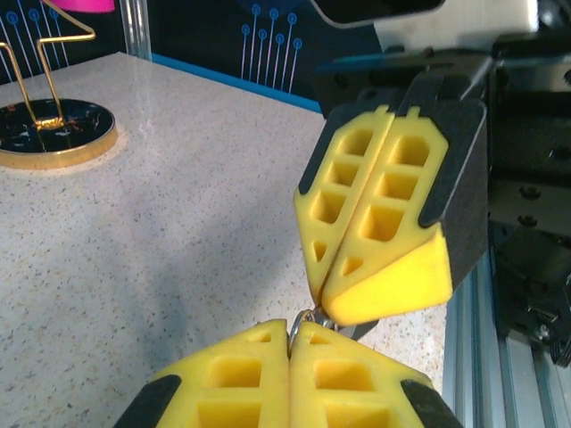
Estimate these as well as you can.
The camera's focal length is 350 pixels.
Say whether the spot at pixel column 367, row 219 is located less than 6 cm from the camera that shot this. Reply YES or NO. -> NO
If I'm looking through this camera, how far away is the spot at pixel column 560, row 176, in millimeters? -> About 114 mm
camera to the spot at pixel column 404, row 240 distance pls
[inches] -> About 3.6 in
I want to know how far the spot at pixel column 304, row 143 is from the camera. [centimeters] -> About 54.2 cm
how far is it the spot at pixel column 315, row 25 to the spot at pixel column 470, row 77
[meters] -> About 0.599 m
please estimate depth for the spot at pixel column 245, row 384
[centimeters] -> About 7.4 cm
